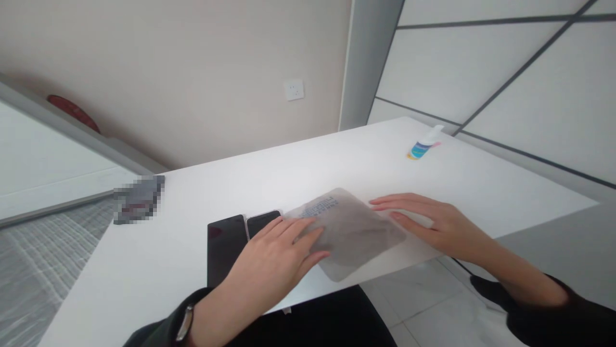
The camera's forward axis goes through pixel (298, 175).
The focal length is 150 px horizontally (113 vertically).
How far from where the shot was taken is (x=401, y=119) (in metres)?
0.489

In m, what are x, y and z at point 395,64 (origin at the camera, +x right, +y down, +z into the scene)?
(0.337, -0.509, 0.528)

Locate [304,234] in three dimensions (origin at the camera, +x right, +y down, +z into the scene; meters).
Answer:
(0.009, 0.107, 0.211)

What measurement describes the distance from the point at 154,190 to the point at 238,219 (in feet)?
0.972

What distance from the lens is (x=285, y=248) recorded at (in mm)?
181

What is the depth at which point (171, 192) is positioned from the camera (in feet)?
1.388

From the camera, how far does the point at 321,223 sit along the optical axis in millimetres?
280

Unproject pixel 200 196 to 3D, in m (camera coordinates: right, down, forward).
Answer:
(-0.268, 0.073, 0.418)

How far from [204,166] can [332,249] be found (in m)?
0.420

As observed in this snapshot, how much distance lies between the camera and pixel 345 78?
0.683 metres

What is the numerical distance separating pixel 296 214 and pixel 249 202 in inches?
5.95

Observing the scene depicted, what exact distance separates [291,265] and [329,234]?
0.114 metres

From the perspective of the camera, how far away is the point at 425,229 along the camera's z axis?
0.656ft

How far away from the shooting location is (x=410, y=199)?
224mm

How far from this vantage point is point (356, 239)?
10.06 inches

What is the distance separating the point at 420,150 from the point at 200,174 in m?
0.559

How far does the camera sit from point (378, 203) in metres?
0.249

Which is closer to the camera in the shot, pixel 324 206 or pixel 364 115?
pixel 324 206

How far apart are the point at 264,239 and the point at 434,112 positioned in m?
0.690
